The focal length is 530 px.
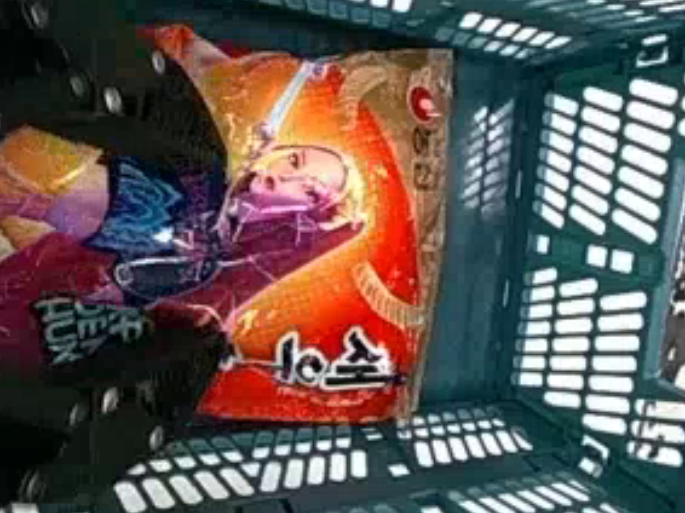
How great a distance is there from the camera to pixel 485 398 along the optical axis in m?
0.286

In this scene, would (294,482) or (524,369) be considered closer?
(294,482)

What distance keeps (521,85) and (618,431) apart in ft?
0.582

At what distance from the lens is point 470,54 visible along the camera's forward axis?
256 mm

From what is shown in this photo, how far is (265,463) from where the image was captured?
21.7 cm

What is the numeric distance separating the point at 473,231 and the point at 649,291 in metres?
0.097

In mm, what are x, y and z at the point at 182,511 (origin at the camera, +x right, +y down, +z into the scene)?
(-54, 87, 186)

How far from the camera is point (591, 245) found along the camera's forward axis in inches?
9.11

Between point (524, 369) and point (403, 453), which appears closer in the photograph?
point (403, 453)

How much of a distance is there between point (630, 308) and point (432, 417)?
109 mm

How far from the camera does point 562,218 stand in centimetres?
25.0

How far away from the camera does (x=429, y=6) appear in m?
0.198

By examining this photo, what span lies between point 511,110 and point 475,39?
5.2 cm

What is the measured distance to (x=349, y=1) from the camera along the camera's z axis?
0.202m

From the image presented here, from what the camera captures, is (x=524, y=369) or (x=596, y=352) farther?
(x=524, y=369)

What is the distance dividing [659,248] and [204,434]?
0.206 meters

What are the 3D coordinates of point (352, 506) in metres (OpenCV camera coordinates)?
(0.004, 0.091, 0.192)

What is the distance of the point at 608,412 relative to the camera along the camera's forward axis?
0.218 m

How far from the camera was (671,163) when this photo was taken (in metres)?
0.194

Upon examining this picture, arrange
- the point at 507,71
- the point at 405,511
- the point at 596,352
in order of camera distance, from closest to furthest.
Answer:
the point at 405,511, the point at 596,352, the point at 507,71

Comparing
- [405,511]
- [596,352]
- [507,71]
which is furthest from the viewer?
[507,71]

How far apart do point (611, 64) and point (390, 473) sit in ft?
0.661

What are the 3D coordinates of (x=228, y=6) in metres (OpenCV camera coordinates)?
(-0.046, -0.103, 0.219)
